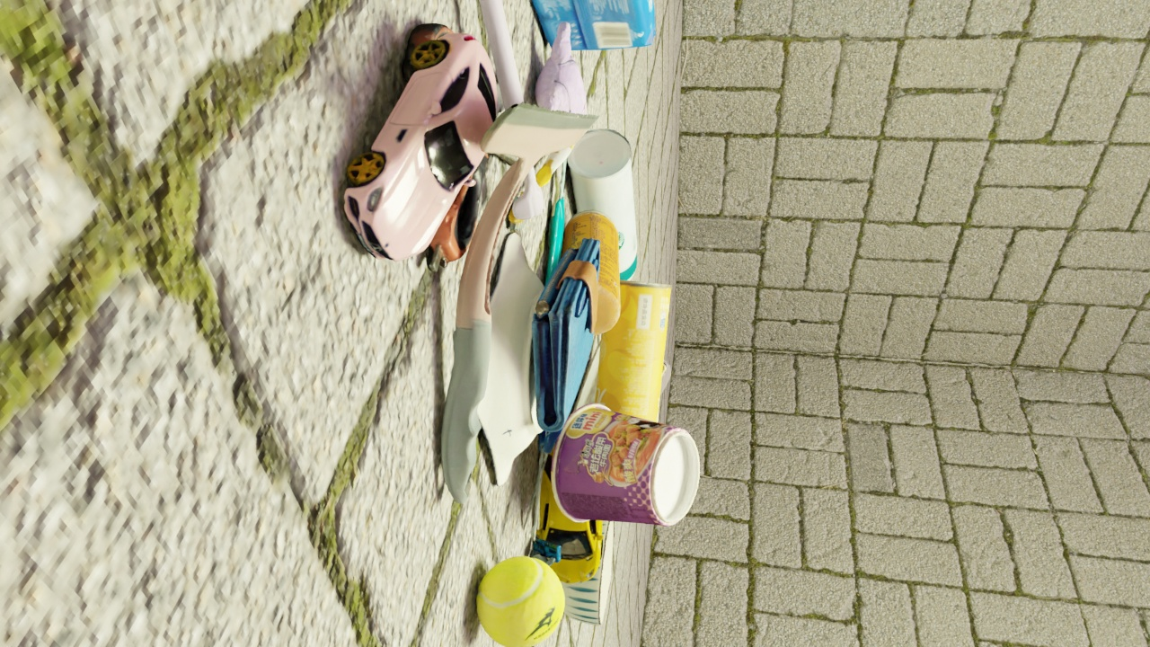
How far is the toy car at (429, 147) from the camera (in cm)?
38.9
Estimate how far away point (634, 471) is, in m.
0.685
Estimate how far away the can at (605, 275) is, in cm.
80.7
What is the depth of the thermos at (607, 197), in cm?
93.4
